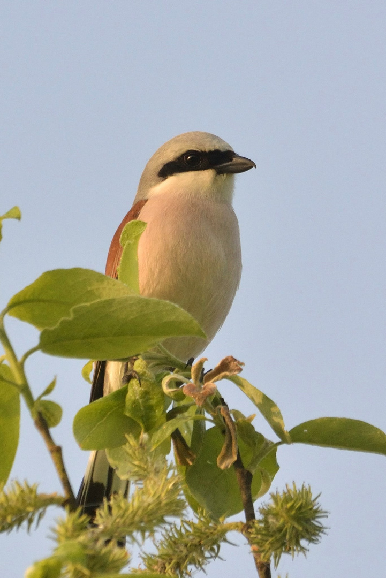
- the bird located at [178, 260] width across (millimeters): 53
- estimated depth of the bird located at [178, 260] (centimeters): 39.8
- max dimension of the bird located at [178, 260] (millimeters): 160
